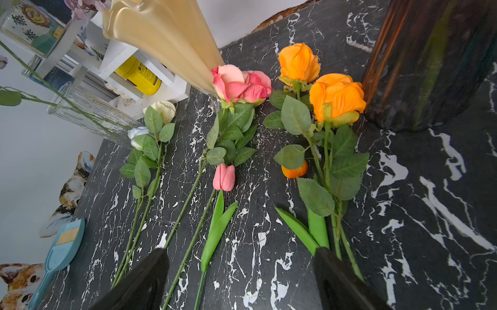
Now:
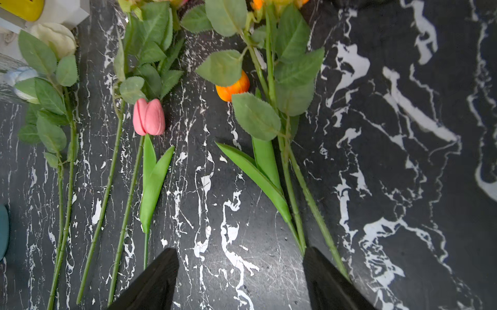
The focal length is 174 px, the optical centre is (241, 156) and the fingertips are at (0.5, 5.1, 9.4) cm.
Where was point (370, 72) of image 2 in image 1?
[409, 177]
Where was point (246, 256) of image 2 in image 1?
out of view
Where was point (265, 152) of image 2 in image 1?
[318, 224]
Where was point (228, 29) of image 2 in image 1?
[295, 130]
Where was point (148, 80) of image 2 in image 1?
[227, 150]
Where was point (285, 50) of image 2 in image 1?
[338, 151]
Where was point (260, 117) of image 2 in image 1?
[318, 198]
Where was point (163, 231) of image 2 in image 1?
[217, 273]
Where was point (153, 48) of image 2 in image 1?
[236, 130]
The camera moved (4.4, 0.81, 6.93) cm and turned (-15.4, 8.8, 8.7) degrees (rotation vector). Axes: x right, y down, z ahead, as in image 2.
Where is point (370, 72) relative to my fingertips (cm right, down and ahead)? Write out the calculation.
Same point in image 1: (409, 177)
Lens distortion: small, but non-square pixels can throw off triangulation
Depth: about 15.5 cm
Right of the camera: about 11.6 cm
Down from the camera: about -7.1 cm
From the fingertips = (right, down, depth) - fingertips = (11.6, -7.1, 15.5) - (0.5, 5.1, 9.4) = (11.1, -12.2, 6.1) cm
Would the fingertips close on that exact spot? no
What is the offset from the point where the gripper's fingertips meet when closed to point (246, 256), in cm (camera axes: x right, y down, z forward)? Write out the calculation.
Same point in image 1: out of view, so can't triangulate
Depth: about 18.8 cm
Right of the camera: about 0.6 cm
Down from the camera: about 10.0 cm
From the fingertips = (right, down, depth) - fingertips = (0.6, 10.0, 18.8) - (0.5, 5.1, 9.4) = (0.1, 4.9, 9.4) cm
Would the fingertips close on that exact spot? no
